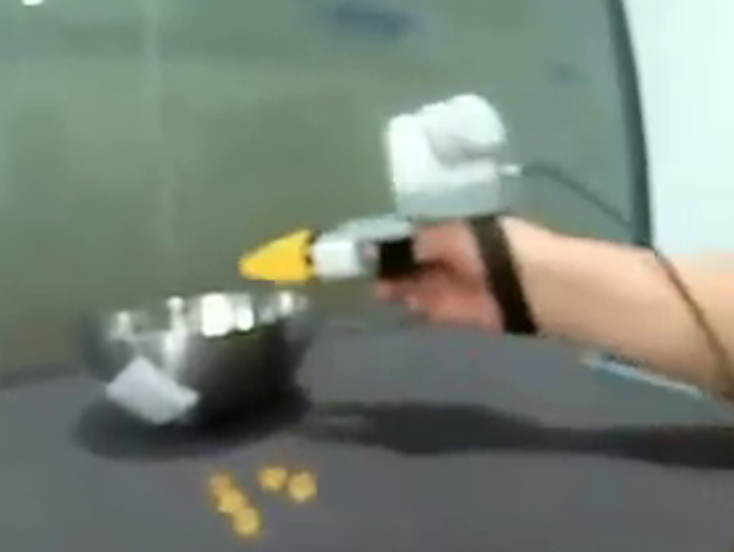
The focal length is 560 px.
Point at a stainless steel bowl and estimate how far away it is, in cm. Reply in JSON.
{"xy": [231, 344], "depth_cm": 38.7}
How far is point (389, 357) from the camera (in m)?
0.614
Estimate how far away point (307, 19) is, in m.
0.822
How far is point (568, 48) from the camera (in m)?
1.203
